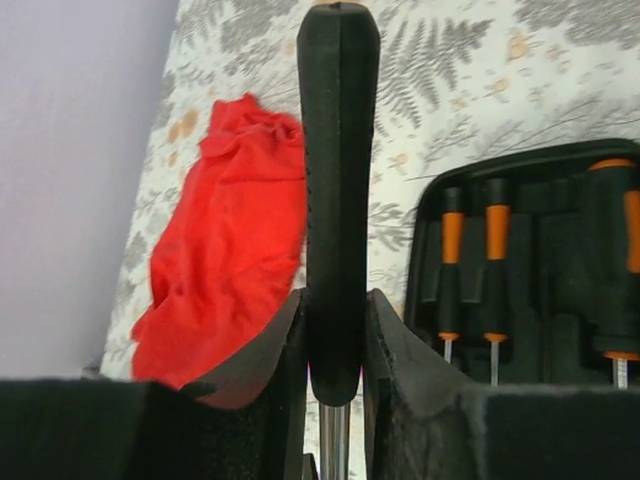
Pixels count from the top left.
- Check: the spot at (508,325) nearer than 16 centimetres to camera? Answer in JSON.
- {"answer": false}
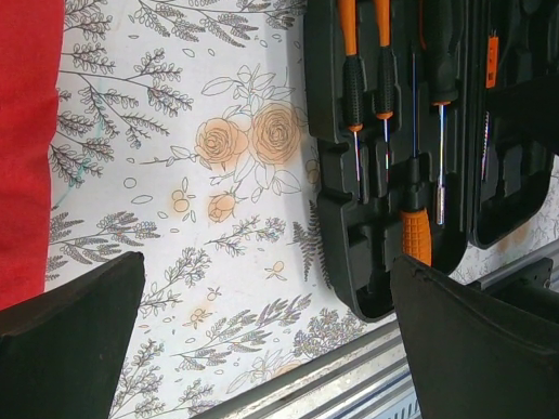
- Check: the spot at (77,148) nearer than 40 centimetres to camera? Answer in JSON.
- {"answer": true}
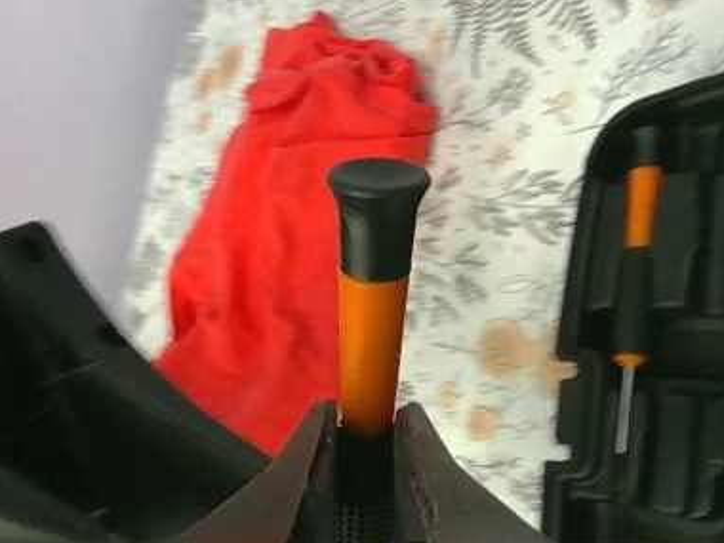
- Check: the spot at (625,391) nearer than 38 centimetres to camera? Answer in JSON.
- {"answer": true}
